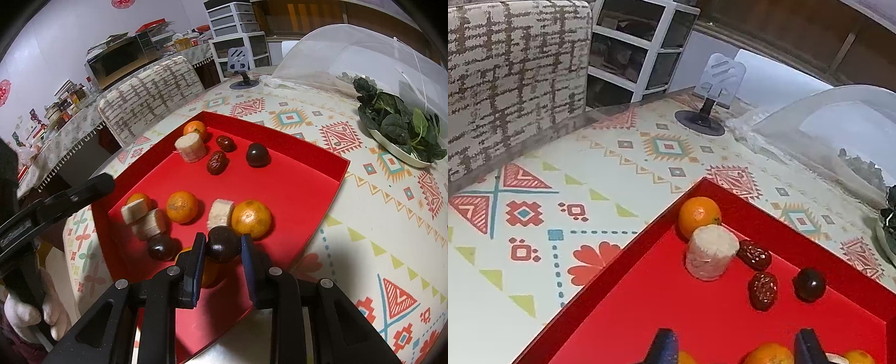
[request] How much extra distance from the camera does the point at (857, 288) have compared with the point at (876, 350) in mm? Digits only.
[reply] 37
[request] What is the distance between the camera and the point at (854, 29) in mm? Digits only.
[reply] 1223
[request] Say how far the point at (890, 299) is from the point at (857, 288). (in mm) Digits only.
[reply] 36
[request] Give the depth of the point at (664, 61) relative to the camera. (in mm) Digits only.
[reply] 1416
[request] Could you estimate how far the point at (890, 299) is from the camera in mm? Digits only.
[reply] 234
